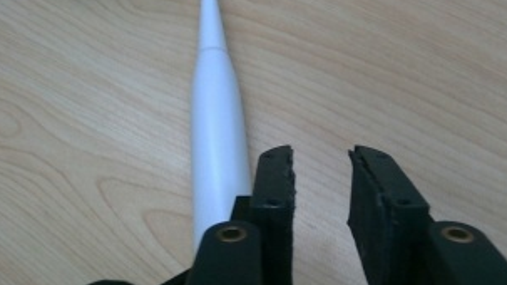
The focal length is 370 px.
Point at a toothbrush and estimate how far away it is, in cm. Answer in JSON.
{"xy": [221, 160], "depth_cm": 15.2}
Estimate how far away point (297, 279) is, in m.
0.15
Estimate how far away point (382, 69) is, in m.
0.19
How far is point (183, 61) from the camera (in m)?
0.20
